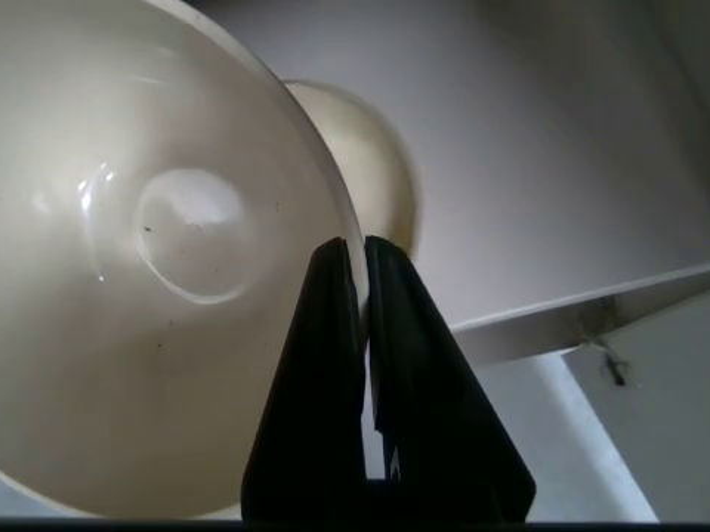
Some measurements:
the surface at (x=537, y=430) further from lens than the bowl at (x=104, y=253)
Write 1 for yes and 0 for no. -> 1
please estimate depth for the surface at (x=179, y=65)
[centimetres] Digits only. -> 14.5
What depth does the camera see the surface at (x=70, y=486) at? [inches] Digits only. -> 6.0
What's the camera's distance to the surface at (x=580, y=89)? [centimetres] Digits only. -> 23.9
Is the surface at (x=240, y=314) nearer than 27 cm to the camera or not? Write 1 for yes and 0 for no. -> 1
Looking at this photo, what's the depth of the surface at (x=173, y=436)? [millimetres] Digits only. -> 173
